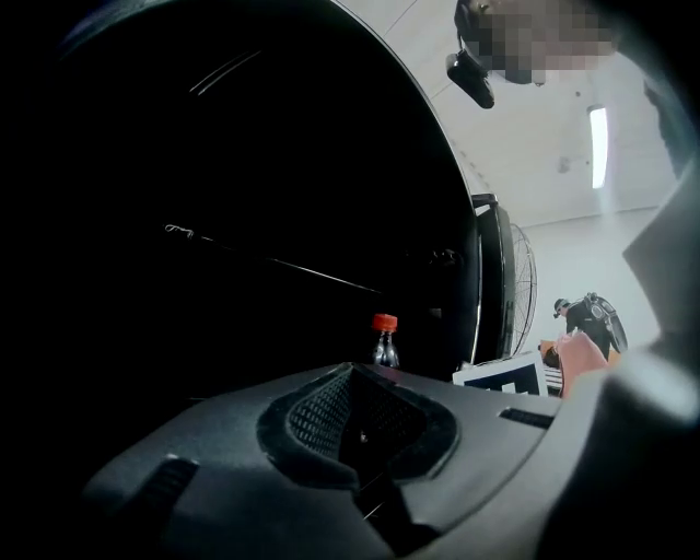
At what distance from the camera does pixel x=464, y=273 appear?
22.6 centimeters, roughly.
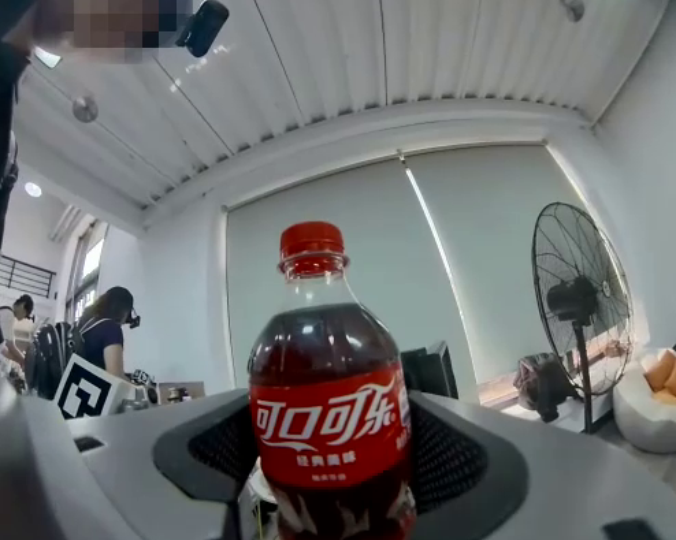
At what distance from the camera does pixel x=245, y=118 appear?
148.2 centimeters, roughly.
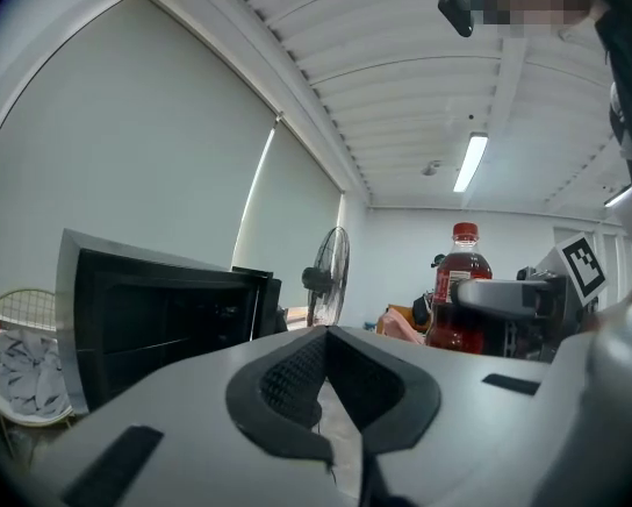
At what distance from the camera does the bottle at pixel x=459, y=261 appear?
14.7 centimeters, roughly.
